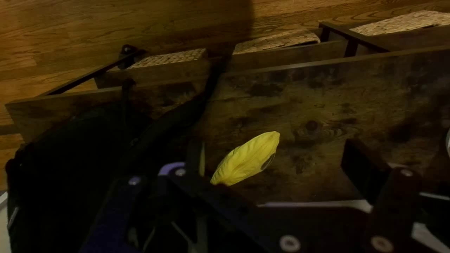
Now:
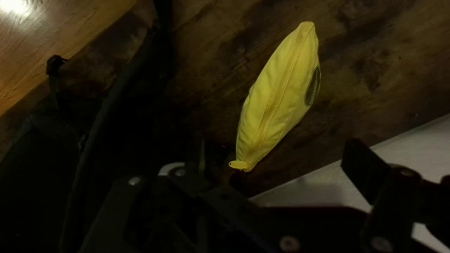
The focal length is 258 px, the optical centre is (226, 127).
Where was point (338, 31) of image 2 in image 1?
[291, 138]
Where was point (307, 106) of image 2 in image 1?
[261, 169]
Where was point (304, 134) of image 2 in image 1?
[253, 182]
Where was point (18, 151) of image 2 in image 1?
[80, 125]
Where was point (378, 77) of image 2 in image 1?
[302, 168]
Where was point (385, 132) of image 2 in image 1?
[296, 198]
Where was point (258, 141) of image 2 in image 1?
[228, 178]
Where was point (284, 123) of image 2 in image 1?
[245, 174]
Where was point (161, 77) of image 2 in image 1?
[189, 120]
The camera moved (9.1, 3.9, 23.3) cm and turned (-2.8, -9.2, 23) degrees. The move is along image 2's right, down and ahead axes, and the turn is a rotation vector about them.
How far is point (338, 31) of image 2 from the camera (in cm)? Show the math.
In image 1: (291, 138)
Lens distortion: small
Corrected for the turn = (291, 138) rotated by (2.8, 9.2, -23) degrees = (333, 90)
Shift in y = 90 - 31 = 59 px
Pixels from centre = 90 - 127 = -37 px
Depth = (focal length * move down - pixels from centre * move ahead) / shift = (258 * 3.9 - (-37) * 23.3) / 59 = (1006.2 - (-862.1)) / 59 = 1868.3 / 59 = 31.7 cm
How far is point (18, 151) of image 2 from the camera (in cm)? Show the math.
In image 1: (80, 125)
Lens distortion: small
Corrected for the turn = (80, 125) rotated by (2.8, 9.2, -23) degrees = (137, 158)
Shift in x = 137 - 18 = 119 px
Pixels from centre = 137 - 226 = -89 px
Depth = (focal length * move right - pixels from centre * move ahead) / shift = (258 * 9.1 - (-89) * 23.3) / 119 = (2347.8 - (-2073.7)) / 119 = 4421.5 / 119 = 37.2 cm
